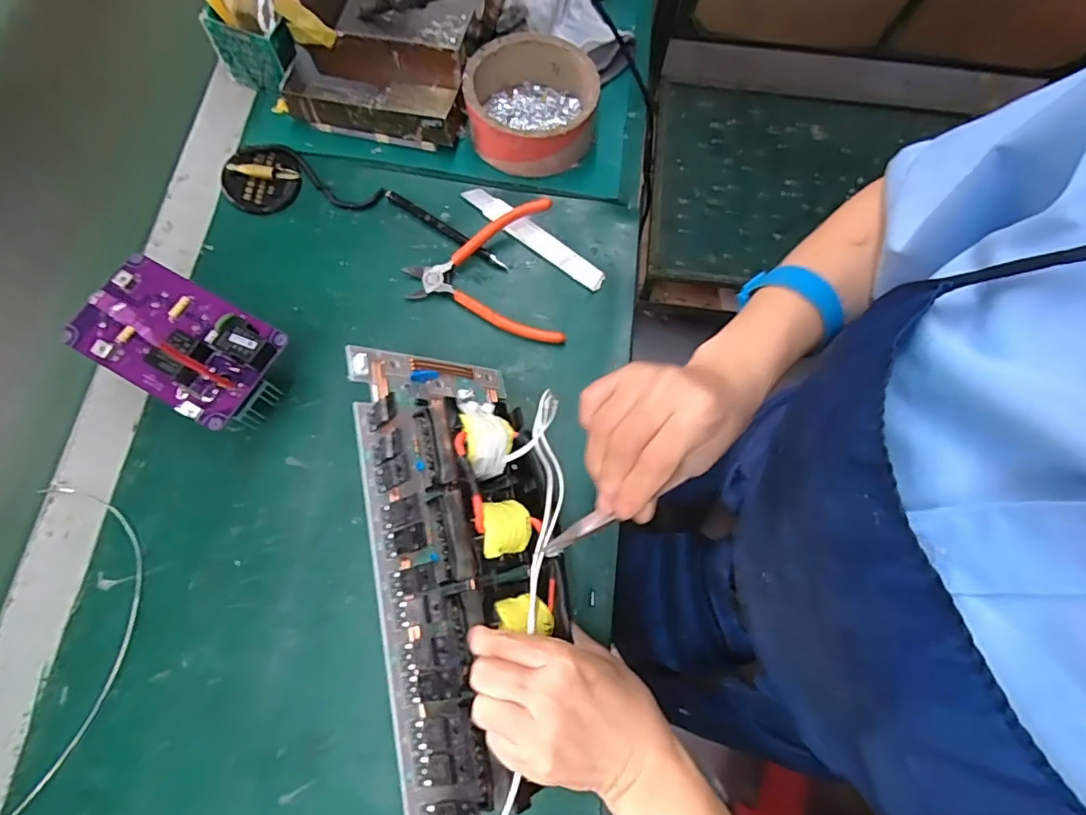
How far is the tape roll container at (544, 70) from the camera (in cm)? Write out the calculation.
Edges: (530, 32), (530, 177)
True size across the view ~ 13.9 cm
Size in the image = 177 - 32 = 145 px
Focal length ~ 530 px
Depth = focal length * true size / size in the image = 530 * 13.9 / 145 = 50.8 cm
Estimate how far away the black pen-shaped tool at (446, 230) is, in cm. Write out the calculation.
Edges: (386, 193), (506, 267)
True size across the view ~ 13.1 cm
Size in the image = sqrt((506 - 386)**2 + (267 - 193)**2) = 141 px
Depth = focal length * true size / size in the image = 530 * 13.1 / 141 = 49.2 cm
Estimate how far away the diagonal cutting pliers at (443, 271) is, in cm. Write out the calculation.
Edges: (405, 271), (566, 340)
True size across the view ~ 15.5 cm
Size in the image = sqrt((566 - 405)**2 + (340 - 271)**2) = 175 px
Depth = focal length * true size / size in the image = 530 * 15.5 / 175 = 46.9 cm
